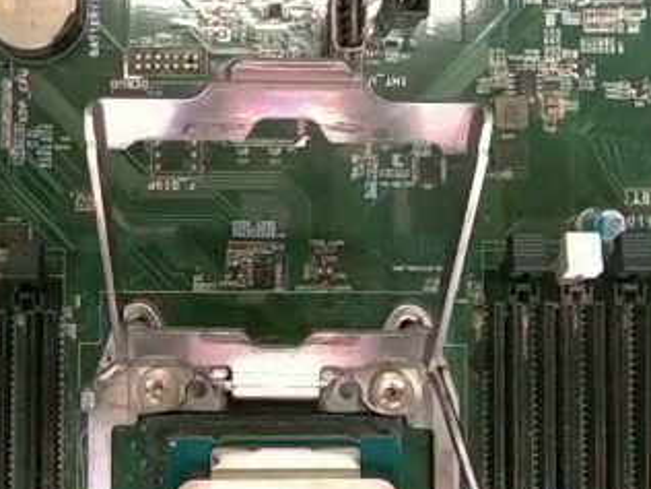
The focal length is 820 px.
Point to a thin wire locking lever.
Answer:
(470, 473)

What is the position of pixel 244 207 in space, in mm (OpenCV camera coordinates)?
(-17, -8, 169)

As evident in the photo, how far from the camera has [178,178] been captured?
16.8cm

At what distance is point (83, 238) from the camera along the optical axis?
16.6 cm

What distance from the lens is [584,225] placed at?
0.17 m

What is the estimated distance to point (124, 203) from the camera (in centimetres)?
16.6

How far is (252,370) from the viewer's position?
0.17 metres

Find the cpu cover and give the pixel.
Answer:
(287, 112)

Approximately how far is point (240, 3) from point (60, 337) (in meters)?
0.08

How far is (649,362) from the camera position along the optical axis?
171 millimetres

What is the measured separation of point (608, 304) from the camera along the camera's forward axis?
170 mm

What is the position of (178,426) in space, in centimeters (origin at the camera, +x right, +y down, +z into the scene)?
(-2.9, 3.6, 15.9)

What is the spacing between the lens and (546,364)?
17.2 centimetres

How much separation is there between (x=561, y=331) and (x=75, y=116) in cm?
10.9

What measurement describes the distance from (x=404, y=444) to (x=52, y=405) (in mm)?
71
